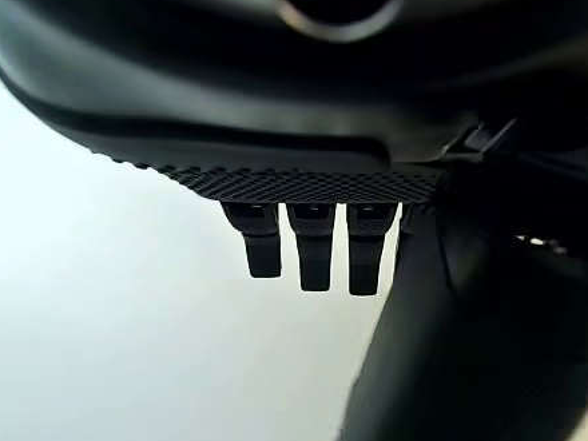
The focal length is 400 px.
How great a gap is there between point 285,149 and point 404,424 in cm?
6.1

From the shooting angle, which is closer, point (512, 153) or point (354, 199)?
point (512, 153)

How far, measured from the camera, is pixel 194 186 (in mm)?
90

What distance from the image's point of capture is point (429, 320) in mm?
73

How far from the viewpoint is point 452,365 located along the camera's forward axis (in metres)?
0.071

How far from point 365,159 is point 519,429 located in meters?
0.059

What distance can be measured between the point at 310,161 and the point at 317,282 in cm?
11.7

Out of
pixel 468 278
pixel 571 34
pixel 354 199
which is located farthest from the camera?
pixel 354 199

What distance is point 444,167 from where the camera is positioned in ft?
0.219

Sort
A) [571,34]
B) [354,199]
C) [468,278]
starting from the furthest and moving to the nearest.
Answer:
1. [354,199]
2. [468,278]
3. [571,34]

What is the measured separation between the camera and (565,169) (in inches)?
2.34

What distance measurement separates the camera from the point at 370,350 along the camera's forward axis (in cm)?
9.2

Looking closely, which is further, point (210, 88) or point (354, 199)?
point (354, 199)

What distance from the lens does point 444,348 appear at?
0.071 metres

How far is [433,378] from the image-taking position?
7.4cm

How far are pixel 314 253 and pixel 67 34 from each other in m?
0.122

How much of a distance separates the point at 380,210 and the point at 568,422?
70mm

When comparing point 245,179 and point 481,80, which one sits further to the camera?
point 245,179

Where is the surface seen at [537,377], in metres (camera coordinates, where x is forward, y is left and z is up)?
(0.065, -0.043, -0.028)

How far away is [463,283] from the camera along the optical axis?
67 millimetres

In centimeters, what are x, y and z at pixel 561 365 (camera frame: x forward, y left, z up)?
(6.3, -4.6, -2.5)

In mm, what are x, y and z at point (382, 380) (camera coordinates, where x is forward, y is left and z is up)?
(84, -19, -35)

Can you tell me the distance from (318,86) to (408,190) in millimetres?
33
